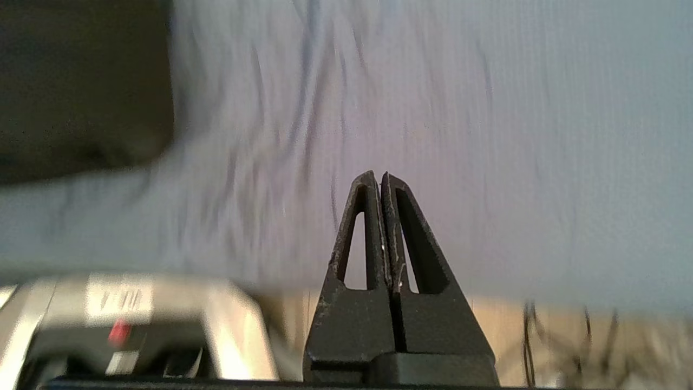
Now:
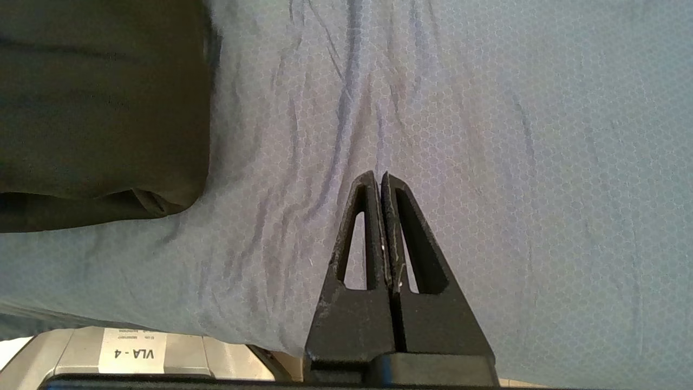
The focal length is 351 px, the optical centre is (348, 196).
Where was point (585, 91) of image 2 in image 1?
[546, 34]
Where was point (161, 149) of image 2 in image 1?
[122, 102]
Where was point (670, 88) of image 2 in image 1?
[625, 31]
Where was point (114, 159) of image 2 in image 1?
[75, 114]
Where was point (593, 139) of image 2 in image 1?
[549, 83]
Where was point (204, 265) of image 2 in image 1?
[179, 213]
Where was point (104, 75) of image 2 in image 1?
[50, 23]
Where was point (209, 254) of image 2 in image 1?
[183, 202]
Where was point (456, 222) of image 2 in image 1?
[417, 166]
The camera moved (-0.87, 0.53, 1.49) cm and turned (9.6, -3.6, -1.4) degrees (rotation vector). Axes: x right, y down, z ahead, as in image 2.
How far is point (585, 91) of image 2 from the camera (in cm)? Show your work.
In image 1: (546, 34)
Lens distortion: small
Without the rotation = (546, 34) rotated by (-9.6, 3.6, 1.4) degrees = (566, 101)
Shift in x = 566 - 585 = -19 px
Pixels from centre = 566 - 348 = 218 px
Depth = (focal length * move right - pixels from centre * move ahead) / shift = (351 * (-0.87) - 218 * 1.49) / (-19) = (-305.37 - 324.82) / (-19) = -630.19 / (-19) = 33.2 cm
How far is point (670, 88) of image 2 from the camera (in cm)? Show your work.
In image 1: (625, 31)
Lens distortion: small
Without the rotation = (625, 31) rotated by (-9.6, 3.6, 1.4) degrees = (647, 98)
Shift in x = 647 - 670 = -23 px
Pixels from centre = 647 - 348 = 299 px
Depth = (focal length * move right - pixels from centre * move ahead) / shift = (351 * (-0.87) - 299 * 1.49) / (-23) = (-305.37 - 445.51) / (-23) = -750.88 / (-23) = 32.6 cm
